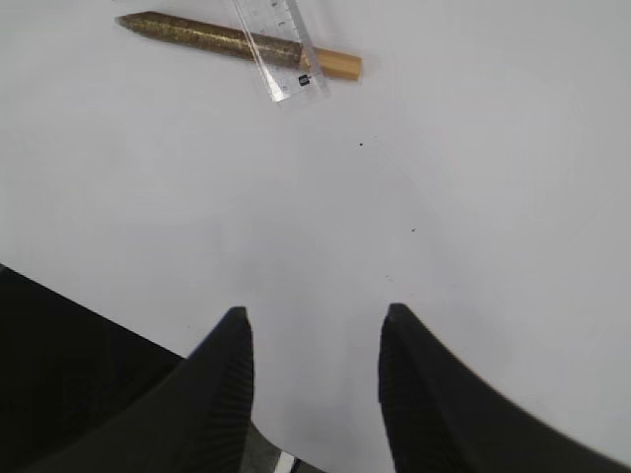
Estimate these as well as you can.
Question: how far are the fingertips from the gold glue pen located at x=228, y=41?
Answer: My estimate: 18.4 centimetres.

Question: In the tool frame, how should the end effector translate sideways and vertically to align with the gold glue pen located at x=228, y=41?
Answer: Go 4.1 centimetres left and 5.2 centimetres up.

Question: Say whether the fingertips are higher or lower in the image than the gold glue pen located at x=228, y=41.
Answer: In the image, the fingertips appear lower than the gold glue pen located at x=228, y=41.

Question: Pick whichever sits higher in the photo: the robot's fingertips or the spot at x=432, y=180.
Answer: The spot at x=432, y=180 is higher in the photo.

